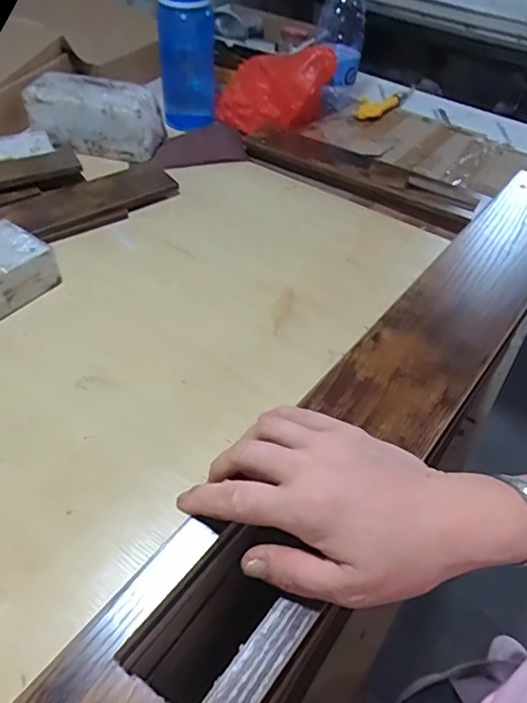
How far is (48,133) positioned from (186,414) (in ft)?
2.10

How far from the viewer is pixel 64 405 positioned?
58.5 centimetres

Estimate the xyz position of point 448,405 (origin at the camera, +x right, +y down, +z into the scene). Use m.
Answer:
(0.126, 0.037, 0.356)

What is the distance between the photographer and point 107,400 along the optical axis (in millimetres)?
594

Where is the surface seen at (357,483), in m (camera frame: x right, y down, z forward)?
(0.049, 0.069, 0.272)

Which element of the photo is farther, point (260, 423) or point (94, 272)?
point (94, 272)

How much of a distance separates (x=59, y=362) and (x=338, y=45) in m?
0.94

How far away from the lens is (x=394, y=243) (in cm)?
83.5

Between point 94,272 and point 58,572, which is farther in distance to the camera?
point 94,272

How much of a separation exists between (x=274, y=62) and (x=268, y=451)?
92.6 centimetres

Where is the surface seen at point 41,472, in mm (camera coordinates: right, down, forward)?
(-225, 122, 529)

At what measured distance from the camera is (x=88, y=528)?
49.4 centimetres

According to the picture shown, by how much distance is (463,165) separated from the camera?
1042mm

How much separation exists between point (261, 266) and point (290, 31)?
74.3 centimetres

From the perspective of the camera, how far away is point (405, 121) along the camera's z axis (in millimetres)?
1102

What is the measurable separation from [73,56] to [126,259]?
1.838 ft

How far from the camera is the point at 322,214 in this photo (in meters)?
0.85

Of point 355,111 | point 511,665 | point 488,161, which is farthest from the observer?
point 355,111

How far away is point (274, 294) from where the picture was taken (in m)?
0.72

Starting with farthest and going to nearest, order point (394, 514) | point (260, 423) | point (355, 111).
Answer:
point (355, 111), point (260, 423), point (394, 514)

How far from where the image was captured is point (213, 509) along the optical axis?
0.28 metres

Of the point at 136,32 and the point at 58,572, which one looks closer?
the point at 58,572

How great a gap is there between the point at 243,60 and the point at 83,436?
0.96 m
